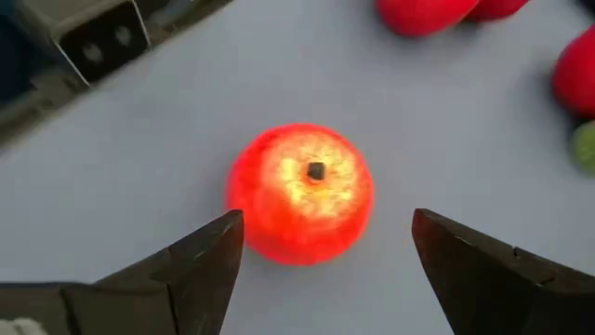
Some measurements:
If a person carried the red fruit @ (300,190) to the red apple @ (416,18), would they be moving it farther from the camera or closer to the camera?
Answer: farther
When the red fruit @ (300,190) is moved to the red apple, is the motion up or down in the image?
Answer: up
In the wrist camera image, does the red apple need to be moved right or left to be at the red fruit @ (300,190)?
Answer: left
